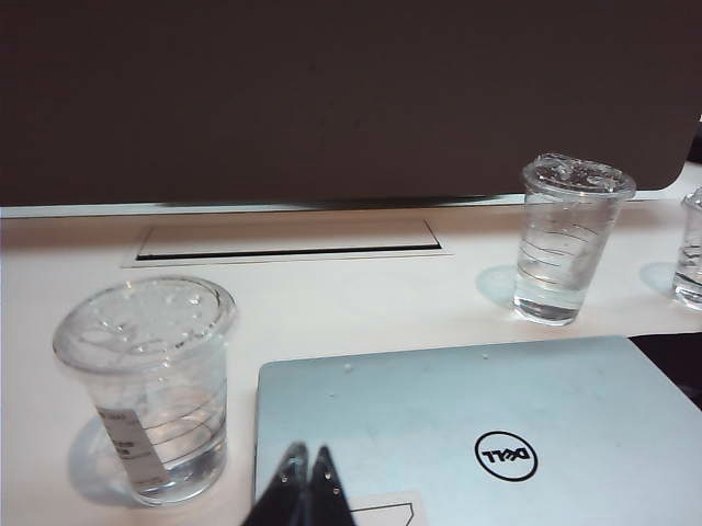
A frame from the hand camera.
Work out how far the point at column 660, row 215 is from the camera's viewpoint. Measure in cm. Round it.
77 cm
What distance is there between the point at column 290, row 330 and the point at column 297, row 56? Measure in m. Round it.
0.36 m
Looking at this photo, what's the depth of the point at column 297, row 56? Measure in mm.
625 mm
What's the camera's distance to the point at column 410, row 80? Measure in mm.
661 mm
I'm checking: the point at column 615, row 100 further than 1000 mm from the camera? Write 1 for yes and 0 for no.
0
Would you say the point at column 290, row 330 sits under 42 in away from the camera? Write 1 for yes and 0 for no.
1
